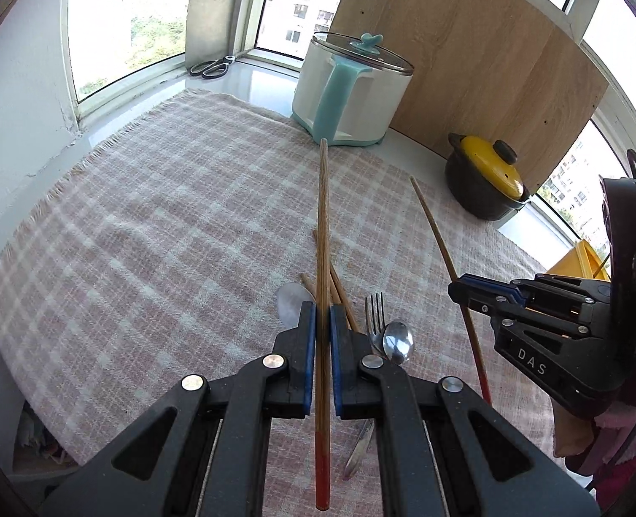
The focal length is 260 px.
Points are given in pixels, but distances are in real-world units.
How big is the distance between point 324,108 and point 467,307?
270 mm

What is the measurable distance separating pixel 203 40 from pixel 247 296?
59.3 centimetres

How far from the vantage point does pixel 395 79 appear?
283 millimetres

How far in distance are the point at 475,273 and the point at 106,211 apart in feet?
1.557

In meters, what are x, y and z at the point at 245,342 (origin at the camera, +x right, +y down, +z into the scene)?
(-0.061, 0.071, 0.205)

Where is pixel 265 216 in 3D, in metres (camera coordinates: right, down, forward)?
(-0.057, -0.045, 0.274)

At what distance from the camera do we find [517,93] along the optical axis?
30.2 centimetres

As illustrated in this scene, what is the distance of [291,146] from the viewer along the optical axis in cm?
34.7

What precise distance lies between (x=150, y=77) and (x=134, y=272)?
0.460m

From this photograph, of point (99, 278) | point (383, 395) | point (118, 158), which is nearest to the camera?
point (383, 395)

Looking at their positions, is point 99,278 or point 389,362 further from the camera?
point 99,278

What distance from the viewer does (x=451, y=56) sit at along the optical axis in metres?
0.315

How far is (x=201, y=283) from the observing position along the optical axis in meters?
0.219

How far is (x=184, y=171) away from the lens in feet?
0.909

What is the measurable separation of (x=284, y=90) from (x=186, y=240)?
395mm

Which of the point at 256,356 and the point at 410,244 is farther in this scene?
the point at 410,244

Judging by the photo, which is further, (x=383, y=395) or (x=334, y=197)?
(x=334, y=197)

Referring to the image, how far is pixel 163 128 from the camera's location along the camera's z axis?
0.308m

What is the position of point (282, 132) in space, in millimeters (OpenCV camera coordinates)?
(-54, -189, 358)

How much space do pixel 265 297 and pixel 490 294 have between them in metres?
0.184

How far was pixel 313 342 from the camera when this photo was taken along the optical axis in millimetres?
95

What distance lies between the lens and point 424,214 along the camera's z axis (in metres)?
0.346

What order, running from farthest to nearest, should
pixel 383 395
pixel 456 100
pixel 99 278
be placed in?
1. pixel 456 100
2. pixel 99 278
3. pixel 383 395
